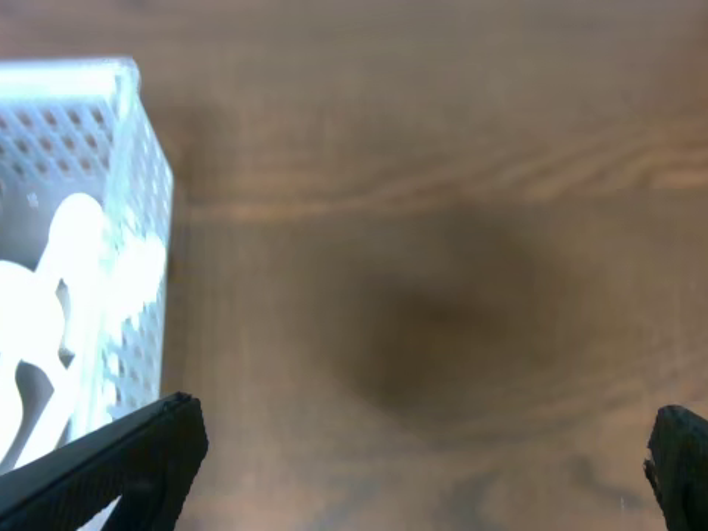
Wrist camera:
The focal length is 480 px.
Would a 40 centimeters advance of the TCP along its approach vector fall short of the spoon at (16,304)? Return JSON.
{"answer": false}
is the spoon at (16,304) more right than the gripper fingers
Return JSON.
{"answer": false}
